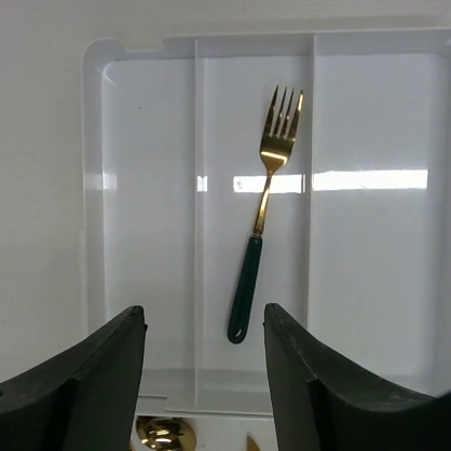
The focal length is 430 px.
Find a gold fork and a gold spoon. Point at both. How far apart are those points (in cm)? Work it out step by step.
Gold fork: at (277, 141), depth ≈ 31.7 cm
Gold spoon: at (169, 434), depth ≈ 33.6 cm
Difference across the image ≈ 24.1 cm
Depth difference = 33.6 - 31.7 = 1.9 cm
Straight-line distance = √(difference across the image² + depth difference²) = √(24.1² + 1.9²) = 24.2 cm
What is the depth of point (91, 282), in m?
0.341
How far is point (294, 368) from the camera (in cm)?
8.9
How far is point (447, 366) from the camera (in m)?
0.316
